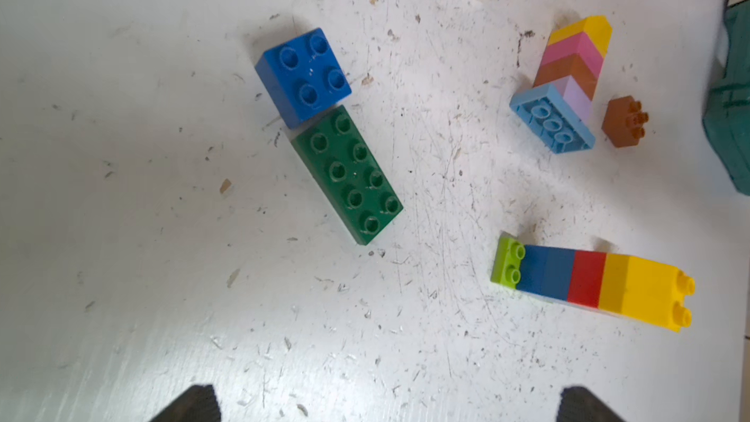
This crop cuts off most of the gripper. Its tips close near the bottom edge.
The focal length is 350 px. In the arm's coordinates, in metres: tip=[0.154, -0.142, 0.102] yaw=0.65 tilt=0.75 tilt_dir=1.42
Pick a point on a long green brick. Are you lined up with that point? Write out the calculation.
Long green brick: at (332, 148)
Where the gripper would land if lowered vertically: (281, 320)
Offset right in the image ≈ 0.021 m
Offset up in the image ≈ 0.079 m
Image right, in the arm's axes = (cos(yaw), sin(yaw)) = (cos(0.65), sin(0.65)) = (0.796, 0.605)
Image up, in the arm's axes = (-sin(yaw), cos(yaw)) = (-0.605, 0.796)
Move = offset right × image right + offset up × image up = 0.021 × (0.796, 0.605) + 0.079 × (-0.605, 0.796) = (-0.031, 0.076) m
New position = tip + move = (0.154, -0.142) + (-0.031, 0.076) = (0.123, -0.066) m
Length of the move = √((-0.031)² + 0.076²) = 0.082 m
Lined up (within 0.02 m)? 0.082 ≥ 0.02, so no
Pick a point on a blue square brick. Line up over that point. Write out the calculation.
Blue square brick: at (300, 71)
Where the gripper would land if lowered vertically: (281, 320)
Offset right in the image ≈ 0.002 m
Offset up in the image ≈ 0.109 m
Image right, in the arm's axes = (cos(yaw), sin(yaw)) = (cos(0.65), sin(0.65)) = (0.796, 0.605)
Image up, in the arm's axes = (-sin(yaw), cos(yaw)) = (-0.605, 0.796)
Move = offset right × image right + offset up × image up = 0.002 × (0.796, 0.605) + 0.109 × (-0.605, 0.796) = (-0.064, 0.088) m
New position = tip + move = (0.154, -0.142) + (-0.064, 0.088) = (0.090, -0.054) m
Length of the move = √((-0.064)² + 0.088²) = 0.109 m
Already lined up (within 0.02 m)? 0.109 ≥ 0.02, so no
